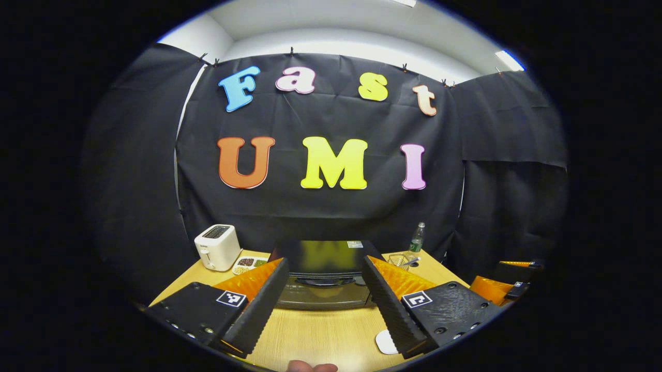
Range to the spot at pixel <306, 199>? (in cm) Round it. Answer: Approximately 80 cm.
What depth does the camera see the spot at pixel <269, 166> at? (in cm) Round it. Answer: Approximately 76 cm.
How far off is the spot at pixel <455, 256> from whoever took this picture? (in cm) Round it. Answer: Approximately 77 cm.
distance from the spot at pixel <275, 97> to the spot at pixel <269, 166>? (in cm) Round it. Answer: Approximately 42 cm.
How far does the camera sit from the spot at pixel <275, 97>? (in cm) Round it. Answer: Approximately 71 cm.
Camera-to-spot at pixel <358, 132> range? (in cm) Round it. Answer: Approximately 82 cm.
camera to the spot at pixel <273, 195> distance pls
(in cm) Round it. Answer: Approximately 77 cm.
